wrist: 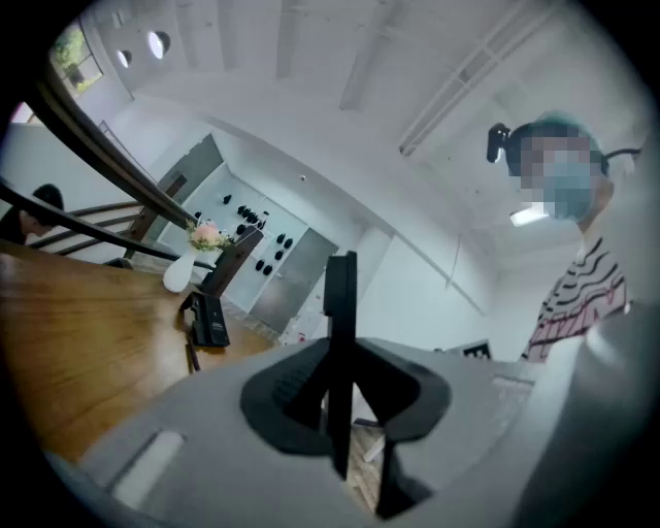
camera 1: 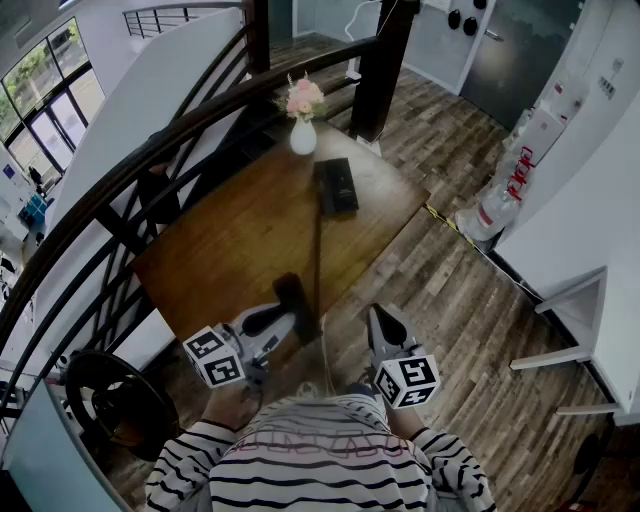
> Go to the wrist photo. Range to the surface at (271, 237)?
Maybe 3.40 m.
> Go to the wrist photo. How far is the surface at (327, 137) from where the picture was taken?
Looks like 1.75 m.
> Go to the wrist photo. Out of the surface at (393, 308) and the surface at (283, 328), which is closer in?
The surface at (393, 308), it seems.
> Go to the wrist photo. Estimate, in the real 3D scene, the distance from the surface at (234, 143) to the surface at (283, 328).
4.53 m or so.
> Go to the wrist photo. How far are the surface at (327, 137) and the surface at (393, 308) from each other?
Somewhere around 2.34 m.
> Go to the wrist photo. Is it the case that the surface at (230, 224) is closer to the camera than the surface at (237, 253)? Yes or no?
no
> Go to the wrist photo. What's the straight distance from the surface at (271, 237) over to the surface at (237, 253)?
Estimated: 2.24 m.
